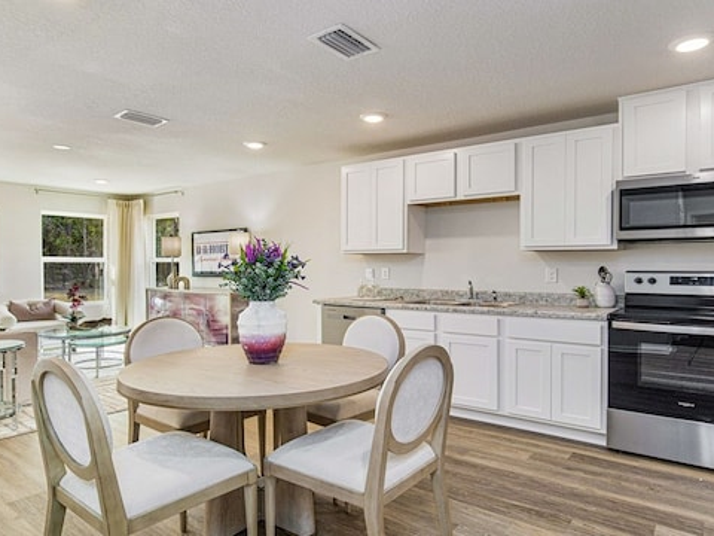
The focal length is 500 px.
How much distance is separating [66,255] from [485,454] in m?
6.66

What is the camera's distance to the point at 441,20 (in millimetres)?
2189

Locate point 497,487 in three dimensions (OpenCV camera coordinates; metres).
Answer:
(0.75, 1.17, 2.64)

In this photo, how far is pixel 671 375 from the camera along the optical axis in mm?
2838

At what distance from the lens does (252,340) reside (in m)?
2.23

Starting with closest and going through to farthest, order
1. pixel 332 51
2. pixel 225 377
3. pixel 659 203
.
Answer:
1. pixel 225 377
2. pixel 332 51
3. pixel 659 203

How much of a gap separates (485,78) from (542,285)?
1.70 m

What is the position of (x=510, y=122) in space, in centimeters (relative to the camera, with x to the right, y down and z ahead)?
(117, -110, 375)

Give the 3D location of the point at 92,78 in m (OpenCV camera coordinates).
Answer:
(-1.50, -1.08, 2.88)

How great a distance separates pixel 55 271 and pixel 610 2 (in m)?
7.48

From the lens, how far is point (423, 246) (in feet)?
14.7

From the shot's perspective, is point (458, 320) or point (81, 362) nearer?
point (458, 320)

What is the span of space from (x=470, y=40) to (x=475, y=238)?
2.02 meters

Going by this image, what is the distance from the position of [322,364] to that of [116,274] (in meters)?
6.49

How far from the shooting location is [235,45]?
8.07 feet

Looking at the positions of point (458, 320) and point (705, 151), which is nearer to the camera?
point (705, 151)

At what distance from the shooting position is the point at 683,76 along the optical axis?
2.80 metres

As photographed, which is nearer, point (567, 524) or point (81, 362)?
point (567, 524)

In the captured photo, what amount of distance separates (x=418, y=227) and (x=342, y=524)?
2.67 metres

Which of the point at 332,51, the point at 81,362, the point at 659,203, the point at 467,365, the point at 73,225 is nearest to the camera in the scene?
the point at 332,51

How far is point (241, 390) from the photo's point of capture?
177 cm

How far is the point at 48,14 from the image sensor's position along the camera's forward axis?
84.4 inches

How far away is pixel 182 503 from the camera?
5.36 ft
